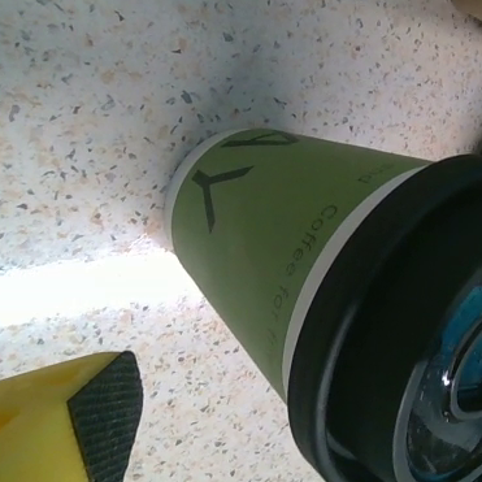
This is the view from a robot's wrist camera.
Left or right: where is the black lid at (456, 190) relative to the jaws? Right.
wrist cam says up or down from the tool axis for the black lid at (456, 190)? Up.
